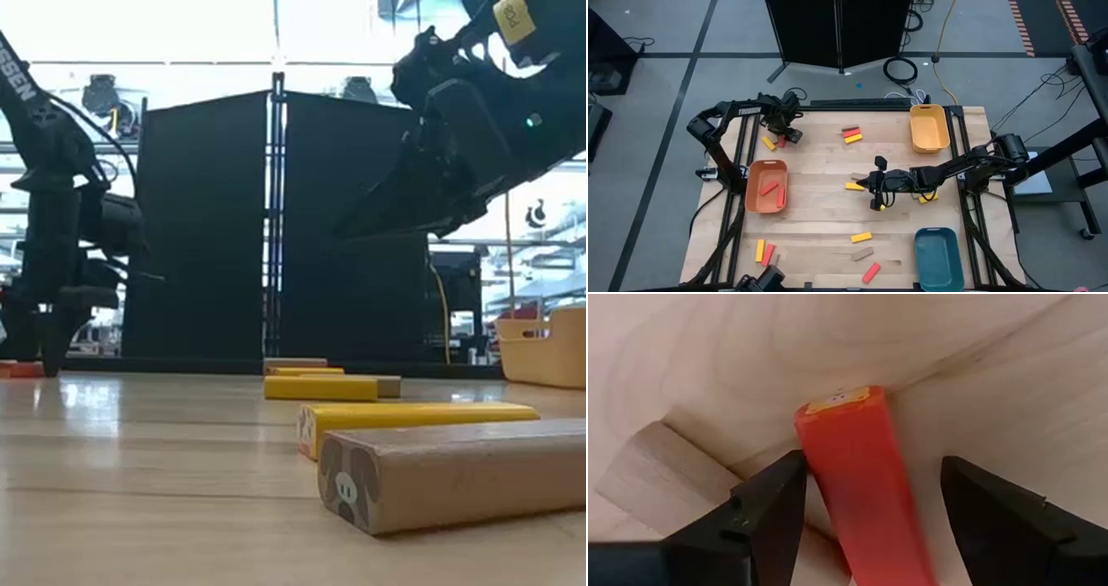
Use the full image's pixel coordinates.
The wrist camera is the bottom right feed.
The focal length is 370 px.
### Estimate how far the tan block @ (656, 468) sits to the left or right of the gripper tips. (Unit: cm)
Left: 6.0 centimeters.

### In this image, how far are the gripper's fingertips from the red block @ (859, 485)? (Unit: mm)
15 millimeters.

